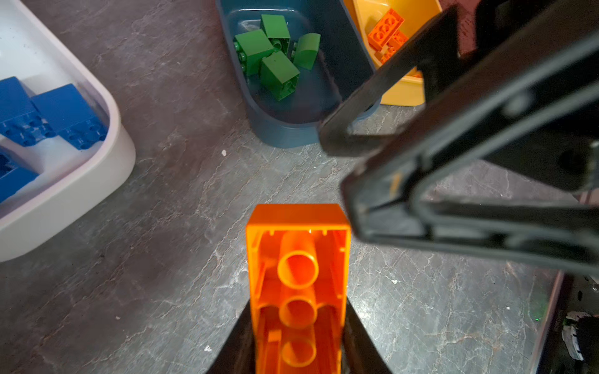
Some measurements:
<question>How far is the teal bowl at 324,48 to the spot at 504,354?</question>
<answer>The distance is about 17.7 in.</answer>
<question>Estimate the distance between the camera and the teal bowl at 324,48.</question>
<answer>Its depth is about 12.8 in.</answer>
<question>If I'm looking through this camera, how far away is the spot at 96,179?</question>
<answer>The camera is 6.6 in from the spot at 96,179.</answer>
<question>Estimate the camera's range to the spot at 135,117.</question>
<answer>Estimated at 9.2 in.</answer>
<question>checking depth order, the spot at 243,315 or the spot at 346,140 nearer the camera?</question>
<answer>The spot at 243,315 is in front.</answer>
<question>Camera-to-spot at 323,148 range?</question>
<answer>4.5 in.</answer>
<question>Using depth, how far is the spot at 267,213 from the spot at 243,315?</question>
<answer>About 1.5 in apart.</answer>
